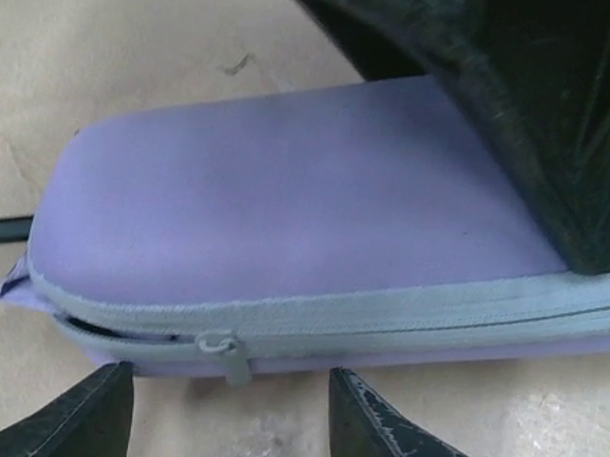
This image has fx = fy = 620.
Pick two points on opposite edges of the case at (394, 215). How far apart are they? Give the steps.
True span: about 6.7 cm
Opposite edges: (385, 82), (404, 362)
Span in pixels = sqrt((404 - 385)^2 + (362 - 82)^2) = 281 px
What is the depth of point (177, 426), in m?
0.175
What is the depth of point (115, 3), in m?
0.234
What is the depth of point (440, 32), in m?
0.082
